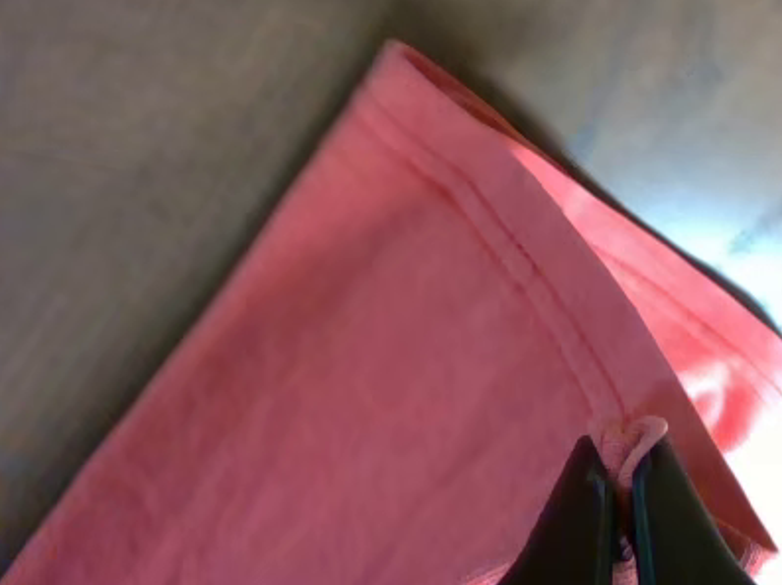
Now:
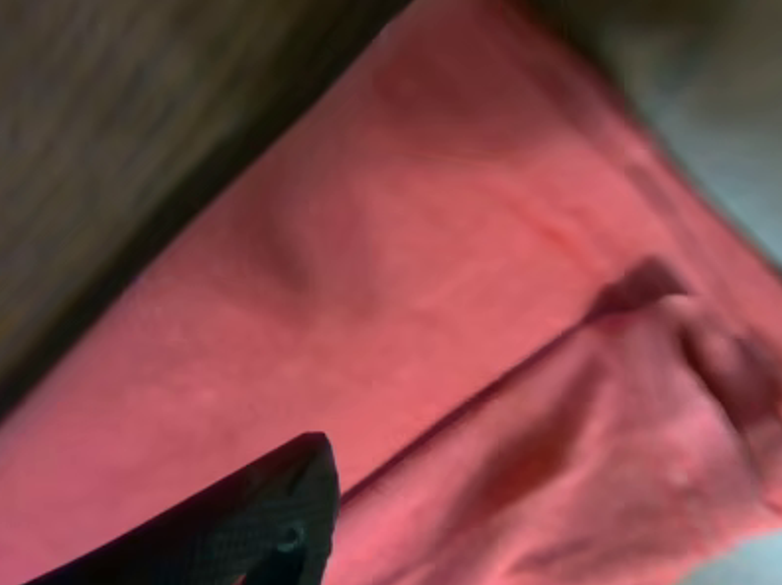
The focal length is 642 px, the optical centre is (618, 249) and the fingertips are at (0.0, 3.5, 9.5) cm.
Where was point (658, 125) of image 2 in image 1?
[583, 165]
